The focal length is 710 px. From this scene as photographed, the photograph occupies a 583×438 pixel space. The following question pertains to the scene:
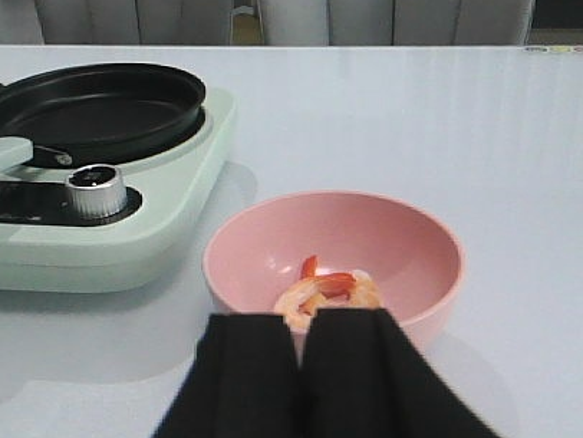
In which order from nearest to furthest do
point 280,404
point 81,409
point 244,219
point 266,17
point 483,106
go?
point 280,404 → point 81,409 → point 244,219 → point 483,106 → point 266,17

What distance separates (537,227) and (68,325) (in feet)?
1.027

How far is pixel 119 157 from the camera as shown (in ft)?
1.489

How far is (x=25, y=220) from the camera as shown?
1.303ft

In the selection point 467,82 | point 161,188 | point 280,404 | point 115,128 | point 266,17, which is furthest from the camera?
point 266,17

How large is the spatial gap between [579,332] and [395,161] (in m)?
0.233

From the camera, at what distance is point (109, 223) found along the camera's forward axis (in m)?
0.391

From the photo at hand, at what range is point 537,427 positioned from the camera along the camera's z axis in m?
0.339

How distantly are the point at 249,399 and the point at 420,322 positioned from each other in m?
0.226

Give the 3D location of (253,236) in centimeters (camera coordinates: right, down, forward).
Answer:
(-2.1, 1.0, 39.8)

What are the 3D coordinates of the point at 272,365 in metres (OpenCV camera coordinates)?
(-0.003, 0.020, 0.099)

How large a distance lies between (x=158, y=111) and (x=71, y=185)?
170mm

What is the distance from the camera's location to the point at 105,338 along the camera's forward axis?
400 millimetres

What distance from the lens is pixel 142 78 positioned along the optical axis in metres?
0.570

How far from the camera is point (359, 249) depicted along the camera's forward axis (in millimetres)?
415

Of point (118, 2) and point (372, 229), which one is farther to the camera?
point (118, 2)

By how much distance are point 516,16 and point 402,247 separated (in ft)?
2.840

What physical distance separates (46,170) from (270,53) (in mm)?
462

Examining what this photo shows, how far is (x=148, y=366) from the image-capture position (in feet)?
1.246

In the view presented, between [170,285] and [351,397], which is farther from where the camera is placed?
[170,285]

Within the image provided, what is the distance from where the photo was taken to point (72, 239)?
14.93 inches

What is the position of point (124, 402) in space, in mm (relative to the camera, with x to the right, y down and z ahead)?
(-83, 91, 358)
